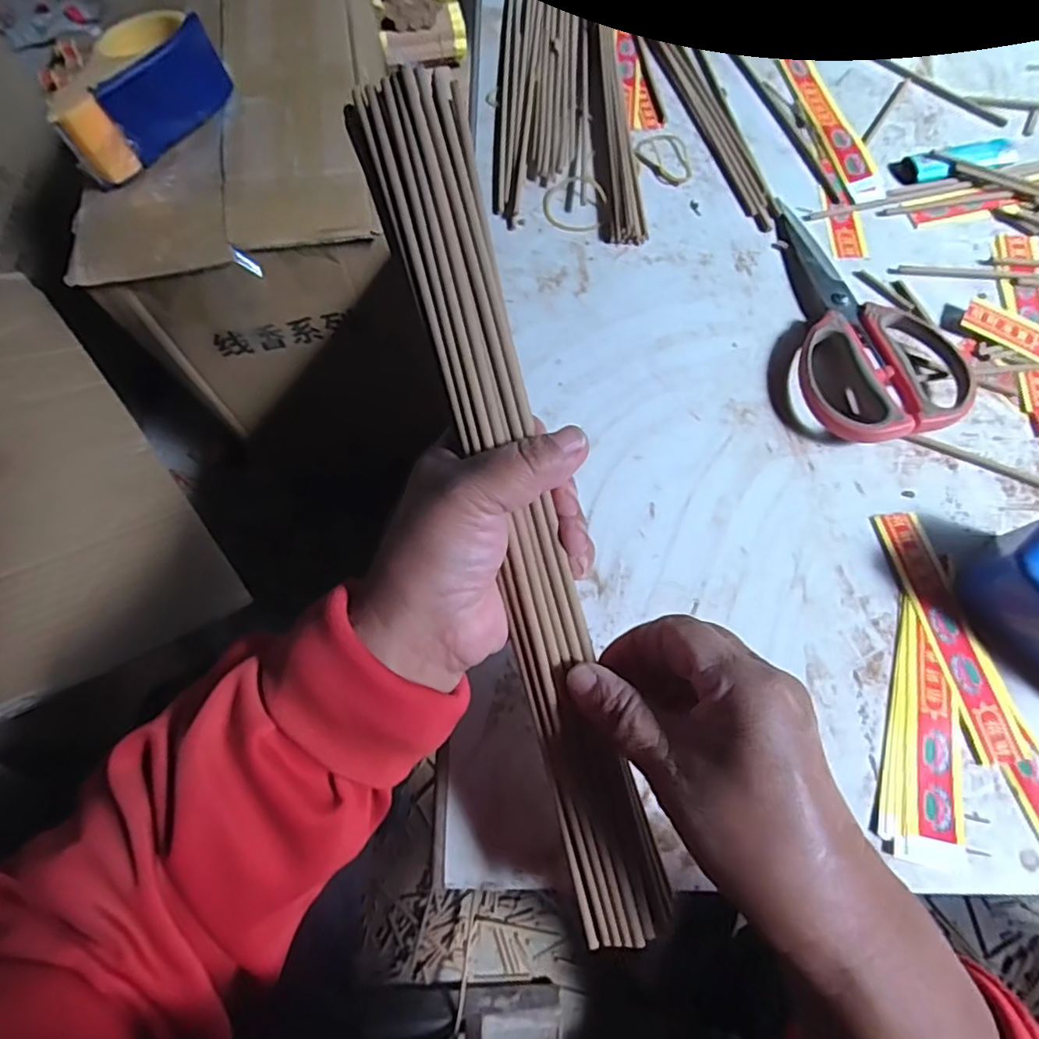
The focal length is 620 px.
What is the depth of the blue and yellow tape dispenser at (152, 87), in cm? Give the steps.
Edges: (66, 145), (207, 35)
Physical size ~ 15.0 cm
Apparent size = sqrt((207 - 66)**2 + (145 - 35)**2) = 179 px
Depth = focal length * physical size / apparent size = 620 * 15.0 / 179 = 52.0 cm
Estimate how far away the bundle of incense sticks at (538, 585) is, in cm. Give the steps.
Edges: (393, 69), (648, 945)
Physical size ~ 36.3 cm
Apparent size = sqrt((648 - 393)**2 + (945 - 69)**2) = 912 px
Depth = focal length * physical size / apparent size = 620 * 36.3 / 912 = 24.7 cm
